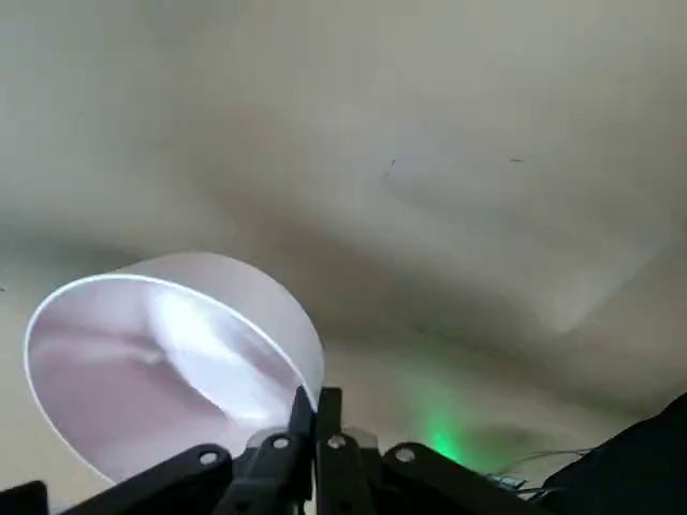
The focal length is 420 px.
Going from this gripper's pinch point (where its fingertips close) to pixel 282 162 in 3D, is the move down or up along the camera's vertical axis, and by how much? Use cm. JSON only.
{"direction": "up", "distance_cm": 12.8}

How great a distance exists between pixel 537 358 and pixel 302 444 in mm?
486

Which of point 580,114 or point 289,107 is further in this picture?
point 580,114

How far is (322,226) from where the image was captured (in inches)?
14.09

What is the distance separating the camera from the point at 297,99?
0.948 ft

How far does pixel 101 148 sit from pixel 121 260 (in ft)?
0.333

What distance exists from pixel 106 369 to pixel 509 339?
437mm

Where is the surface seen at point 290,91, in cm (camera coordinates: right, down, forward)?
(-3.8, -11.6, 28.5)

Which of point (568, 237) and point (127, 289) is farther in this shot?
point (568, 237)

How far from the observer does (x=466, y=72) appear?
0.957 ft

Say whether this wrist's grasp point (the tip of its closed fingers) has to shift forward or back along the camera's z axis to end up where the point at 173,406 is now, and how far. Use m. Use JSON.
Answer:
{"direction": "forward", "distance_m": 0.028}

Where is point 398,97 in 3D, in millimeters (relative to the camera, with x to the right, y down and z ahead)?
(39, -116, 297)

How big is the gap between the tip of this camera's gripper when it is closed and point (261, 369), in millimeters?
37

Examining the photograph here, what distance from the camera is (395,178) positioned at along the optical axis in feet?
1.107

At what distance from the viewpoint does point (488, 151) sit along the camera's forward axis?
33.2cm

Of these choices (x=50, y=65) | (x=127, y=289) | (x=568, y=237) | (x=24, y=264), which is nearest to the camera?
(x=127, y=289)

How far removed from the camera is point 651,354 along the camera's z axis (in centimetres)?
54.4

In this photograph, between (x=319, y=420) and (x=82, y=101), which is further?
(x=82, y=101)

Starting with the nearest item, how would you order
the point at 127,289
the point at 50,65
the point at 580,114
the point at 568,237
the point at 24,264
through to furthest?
1. the point at 127,289
2. the point at 50,65
3. the point at 580,114
4. the point at 24,264
5. the point at 568,237

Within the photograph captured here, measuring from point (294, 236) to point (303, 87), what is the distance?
0.411 feet

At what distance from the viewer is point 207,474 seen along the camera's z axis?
0.097 meters

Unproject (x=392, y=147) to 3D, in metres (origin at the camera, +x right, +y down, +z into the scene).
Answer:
(0.037, -0.086, 0.320)

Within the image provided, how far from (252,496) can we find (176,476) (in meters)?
0.025

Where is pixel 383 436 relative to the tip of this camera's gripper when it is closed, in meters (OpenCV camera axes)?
(0.064, 0.199, 0.439)

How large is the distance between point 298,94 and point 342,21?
0.054 metres

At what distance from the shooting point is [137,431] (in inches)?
6.74

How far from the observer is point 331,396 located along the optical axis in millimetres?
138
